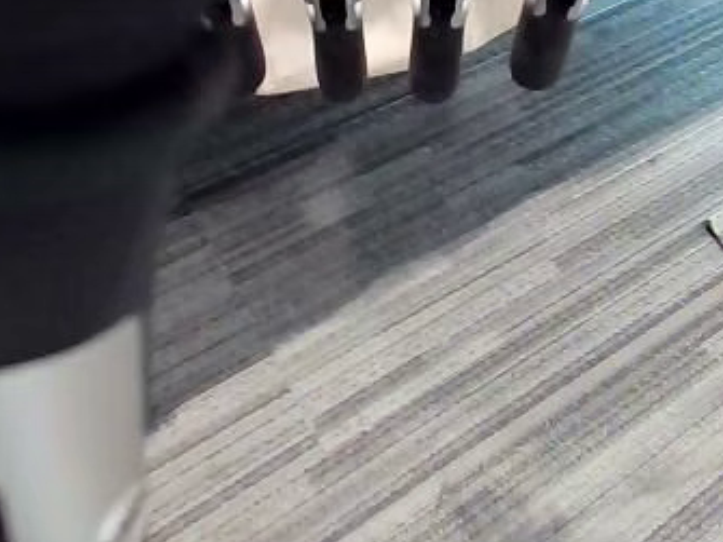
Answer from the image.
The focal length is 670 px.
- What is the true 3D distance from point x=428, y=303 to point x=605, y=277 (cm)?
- approximately 19.8 centimeters
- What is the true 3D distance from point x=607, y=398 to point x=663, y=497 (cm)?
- approximately 9.9 centimeters
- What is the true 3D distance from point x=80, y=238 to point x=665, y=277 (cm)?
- approximately 73.8 centimeters
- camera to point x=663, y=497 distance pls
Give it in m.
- approximately 0.606 meters
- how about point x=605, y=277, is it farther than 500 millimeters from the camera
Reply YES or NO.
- YES
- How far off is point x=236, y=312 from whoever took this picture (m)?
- approximately 0.687 meters
